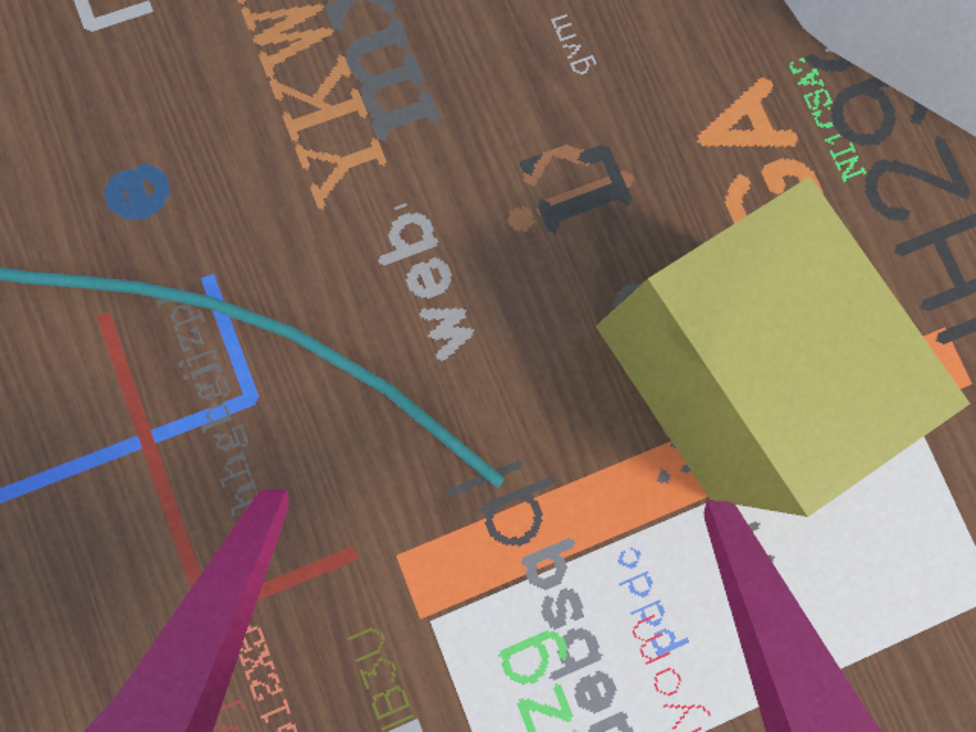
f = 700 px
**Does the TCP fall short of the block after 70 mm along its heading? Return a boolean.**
false

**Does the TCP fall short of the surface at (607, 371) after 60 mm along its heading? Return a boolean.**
true

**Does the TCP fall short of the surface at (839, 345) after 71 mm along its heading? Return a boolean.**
false

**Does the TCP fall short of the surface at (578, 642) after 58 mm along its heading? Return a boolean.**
false

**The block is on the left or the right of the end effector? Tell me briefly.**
Right, judging by the image.

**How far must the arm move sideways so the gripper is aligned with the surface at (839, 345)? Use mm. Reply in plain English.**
74 mm to the right to line up with the surface at (839, 345).

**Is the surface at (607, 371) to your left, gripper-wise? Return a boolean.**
false

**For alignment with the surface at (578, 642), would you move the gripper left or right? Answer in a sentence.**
I'm going with right.

